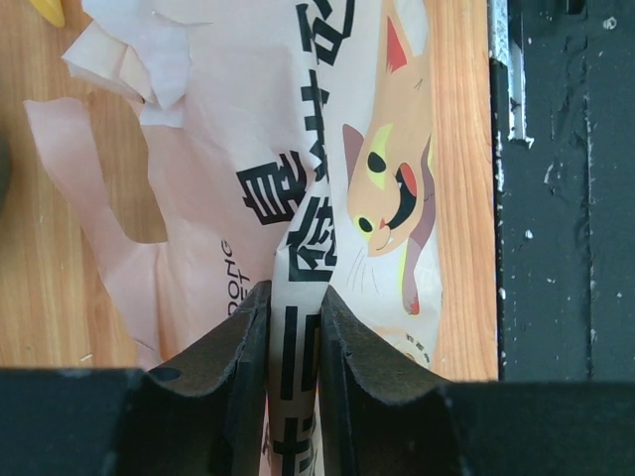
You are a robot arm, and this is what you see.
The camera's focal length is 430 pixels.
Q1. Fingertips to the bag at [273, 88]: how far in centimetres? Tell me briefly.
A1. Distance from the fingertips to the bag at [273, 88]: 7.1 cm.

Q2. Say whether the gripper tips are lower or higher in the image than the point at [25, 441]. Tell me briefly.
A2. The gripper tips are higher in the image.

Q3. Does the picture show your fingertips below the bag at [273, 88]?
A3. Yes.

